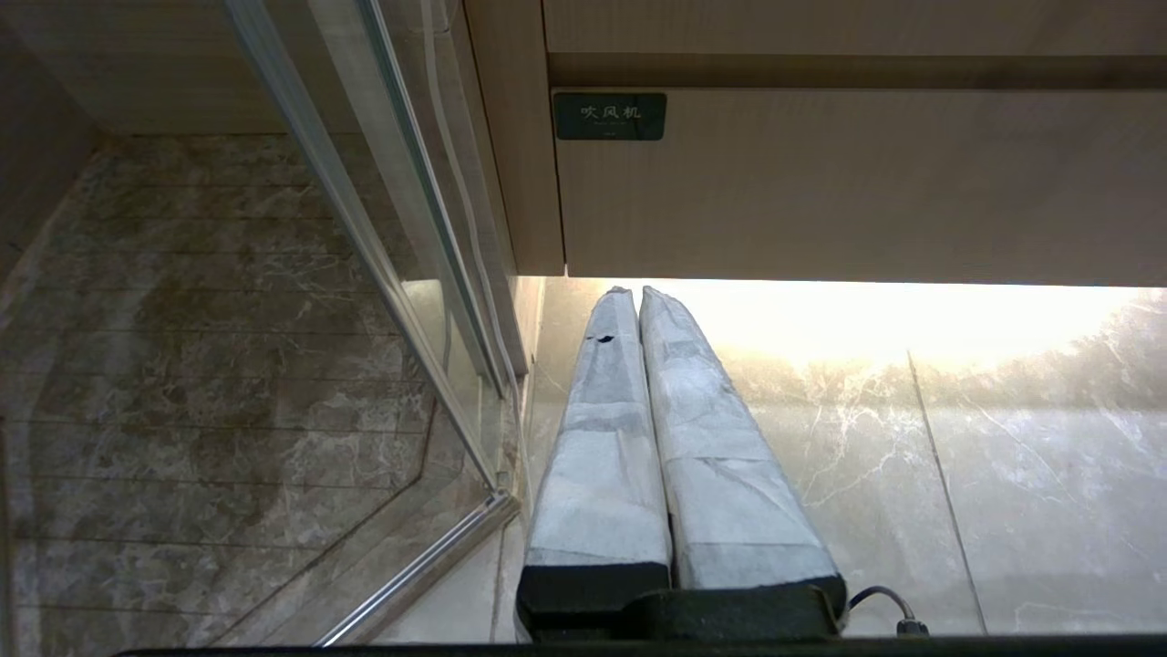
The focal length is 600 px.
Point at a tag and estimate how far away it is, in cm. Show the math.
Pixel: (610, 116)
Endpoints: (552, 115), (664, 117)
Apparent span = sqrt((664 - 552)**2 + (117 - 115)**2) = 112 px
Physical span ~ 9.6 cm
Depth = focal length * physical span / apparent span = 600 * 9.6 / 112 = 51.4 cm
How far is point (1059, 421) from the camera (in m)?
0.831
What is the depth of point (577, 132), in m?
0.526
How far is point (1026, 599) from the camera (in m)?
0.701
